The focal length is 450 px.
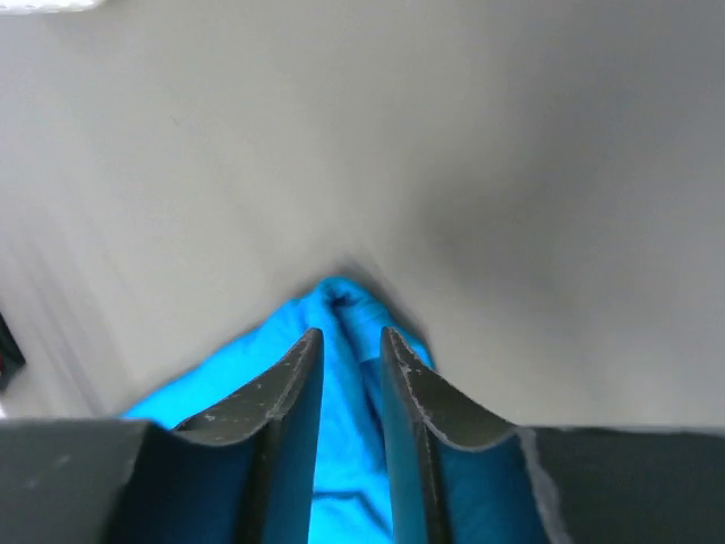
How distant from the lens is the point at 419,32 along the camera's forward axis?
14.3 centimetres

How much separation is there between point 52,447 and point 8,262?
57.5cm

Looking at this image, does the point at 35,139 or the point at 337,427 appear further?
the point at 35,139

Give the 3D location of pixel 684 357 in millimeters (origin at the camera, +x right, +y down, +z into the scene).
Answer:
(93, 24, 127)

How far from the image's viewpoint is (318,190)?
188 mm

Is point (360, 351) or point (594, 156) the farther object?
point (360, 351)

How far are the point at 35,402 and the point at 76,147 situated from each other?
1.514ft

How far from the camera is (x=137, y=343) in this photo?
0.341 metres

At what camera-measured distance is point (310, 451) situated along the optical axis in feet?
0.361

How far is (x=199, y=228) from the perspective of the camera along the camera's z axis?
0.808 ft

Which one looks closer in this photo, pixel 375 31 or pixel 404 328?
pixel 375 31

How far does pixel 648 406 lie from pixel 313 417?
0.342 ft

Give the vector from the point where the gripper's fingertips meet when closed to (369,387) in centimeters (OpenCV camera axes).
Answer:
(0.7, 2.8, 4.2)

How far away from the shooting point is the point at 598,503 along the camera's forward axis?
1.19 inches

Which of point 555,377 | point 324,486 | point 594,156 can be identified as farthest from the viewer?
point 324,486

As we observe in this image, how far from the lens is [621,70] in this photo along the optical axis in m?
0.116

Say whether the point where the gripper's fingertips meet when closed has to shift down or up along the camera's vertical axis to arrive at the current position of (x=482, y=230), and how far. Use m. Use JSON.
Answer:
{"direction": "up", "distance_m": 0.036}

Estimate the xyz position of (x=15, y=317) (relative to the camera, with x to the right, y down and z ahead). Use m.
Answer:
(-0.419, 0.051, 0.529)

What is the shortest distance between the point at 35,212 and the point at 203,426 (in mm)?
419

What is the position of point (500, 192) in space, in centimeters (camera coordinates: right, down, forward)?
(4.5, -2.7, 14.4)

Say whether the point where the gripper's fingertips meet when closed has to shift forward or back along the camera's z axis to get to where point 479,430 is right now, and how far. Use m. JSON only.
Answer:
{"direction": "back", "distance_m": 0.079}

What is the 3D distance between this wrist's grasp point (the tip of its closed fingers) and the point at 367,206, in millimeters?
55

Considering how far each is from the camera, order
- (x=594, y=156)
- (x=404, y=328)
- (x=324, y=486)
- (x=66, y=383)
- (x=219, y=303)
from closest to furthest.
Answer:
(x=594, y=156) < (x=404, y=328) < (x=324, y=486) < (x=219, y=303) < (x=66, y=383)

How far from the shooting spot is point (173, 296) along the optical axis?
286 millimetres

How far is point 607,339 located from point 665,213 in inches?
1.64

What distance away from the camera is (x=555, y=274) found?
0.141m

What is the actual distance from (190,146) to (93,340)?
0.258 m
